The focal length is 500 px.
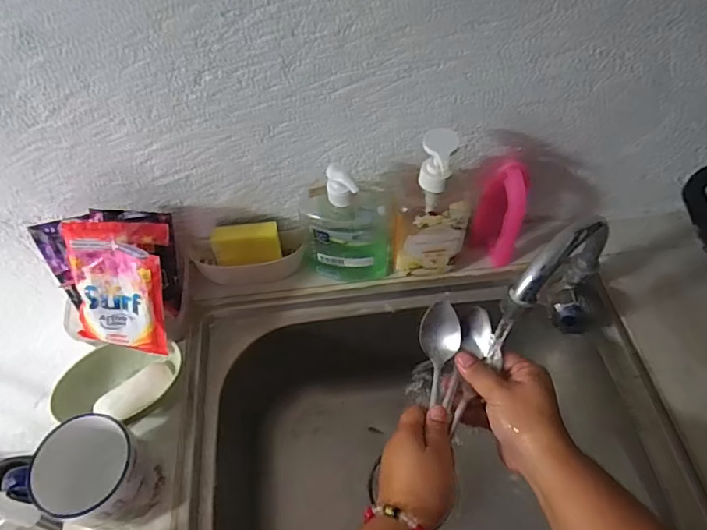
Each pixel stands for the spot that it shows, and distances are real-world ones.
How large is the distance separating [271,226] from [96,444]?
281 millimetres

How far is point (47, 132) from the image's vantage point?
465mm

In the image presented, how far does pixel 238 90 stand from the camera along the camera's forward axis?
1.486ft

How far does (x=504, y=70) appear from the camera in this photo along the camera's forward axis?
1.550ft

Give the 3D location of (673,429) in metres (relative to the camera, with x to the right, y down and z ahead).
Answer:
(0.322, 0.166, 0.505)

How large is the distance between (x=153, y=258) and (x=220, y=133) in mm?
137

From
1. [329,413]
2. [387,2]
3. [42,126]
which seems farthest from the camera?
[329,413]

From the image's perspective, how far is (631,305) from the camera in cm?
59.1

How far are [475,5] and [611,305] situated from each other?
14.76 inches

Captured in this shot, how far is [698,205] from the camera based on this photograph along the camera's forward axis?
1.741ft

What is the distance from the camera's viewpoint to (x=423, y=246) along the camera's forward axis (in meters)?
0.554

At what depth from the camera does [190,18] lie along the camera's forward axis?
392 millimetres

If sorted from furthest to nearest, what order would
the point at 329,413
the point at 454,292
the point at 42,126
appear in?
the point at 329,413 → the point at 454,292 → the point at 42,126

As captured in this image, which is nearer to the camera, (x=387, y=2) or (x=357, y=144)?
(x=387, y=2)

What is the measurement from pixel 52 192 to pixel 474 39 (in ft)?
1.458

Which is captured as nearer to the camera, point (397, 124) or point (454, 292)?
point (397, 124)

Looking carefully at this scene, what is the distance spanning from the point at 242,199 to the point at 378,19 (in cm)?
24.4

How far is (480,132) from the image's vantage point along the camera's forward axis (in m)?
0.531

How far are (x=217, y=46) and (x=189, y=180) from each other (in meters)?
0.161

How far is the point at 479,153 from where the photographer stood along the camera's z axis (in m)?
0.553

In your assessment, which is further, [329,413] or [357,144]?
[329,413]

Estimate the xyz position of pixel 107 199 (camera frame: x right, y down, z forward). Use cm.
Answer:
(-26.3, -7.0, 53.9)

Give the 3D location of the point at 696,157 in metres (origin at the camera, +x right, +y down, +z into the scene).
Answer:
(0.412, -0.129, 0.604)
